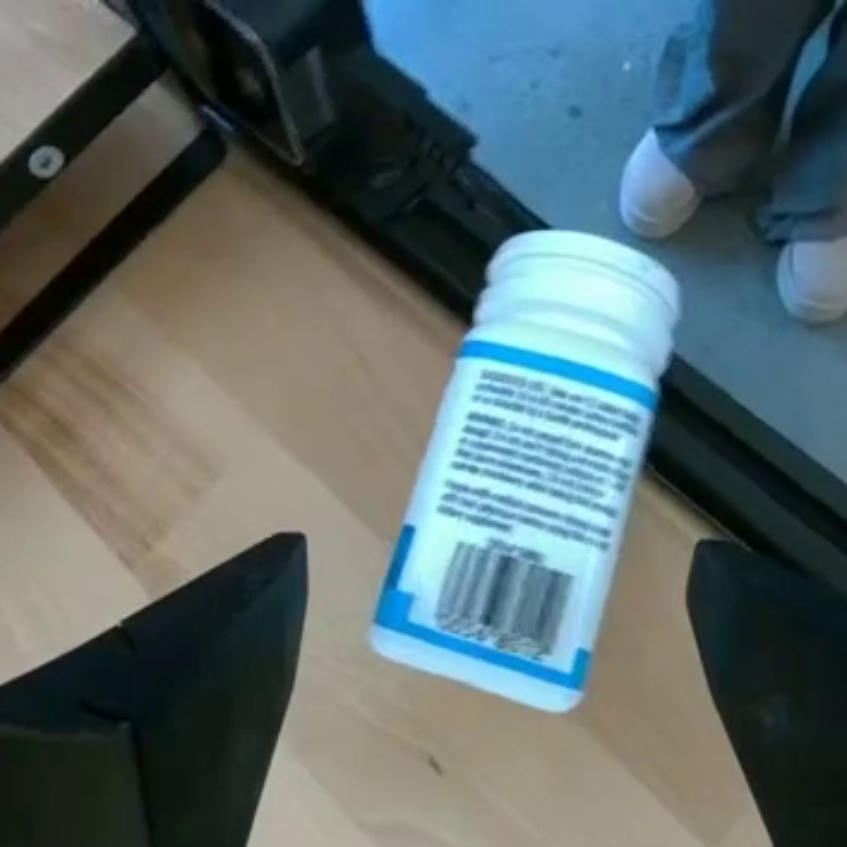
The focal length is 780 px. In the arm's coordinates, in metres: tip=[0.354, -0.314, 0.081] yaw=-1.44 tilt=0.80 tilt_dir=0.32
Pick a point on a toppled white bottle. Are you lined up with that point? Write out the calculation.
Toppled white bottle: pixel (533, 471)
Spot straight below the gripper: (520, 612)
Gap right in the picture ≈ 0.004 m
Gap up in the picture ≈ 0.024 m
Picture right, in the arm's axes = (cos(yaw), sin(yaw)) = (cos(-1.44), sin(-1.44)) = (0.130, -0.991)
Picture up, in the arm's axes = (-sin(yaw), cos(yaw)) = (0.991, 0.130)
Move = gap right × picture right + gap up × picture up = 0.004 × (0.130, -0.991) + 0.024 × (0.991, 0.130) = (0.024, -0.001) m
Target = tip + move = (0.354, -0.314) + (0.024, -0.001) = (0.378, -0.315) m
Length of the move = √(0.024² + (-0.001)²) = 0.024 m
Lined up (within 0.02 m)? 0.024 ≥ 0.02, so no
